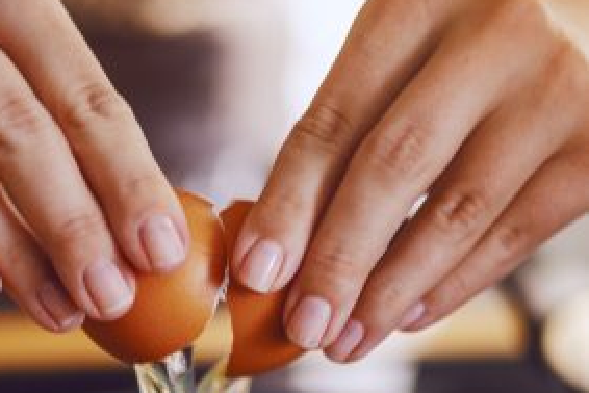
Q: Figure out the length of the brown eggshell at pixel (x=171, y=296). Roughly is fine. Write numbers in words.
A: Two inches.
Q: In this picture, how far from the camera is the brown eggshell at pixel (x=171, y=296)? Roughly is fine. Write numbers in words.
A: Nineteen inches.
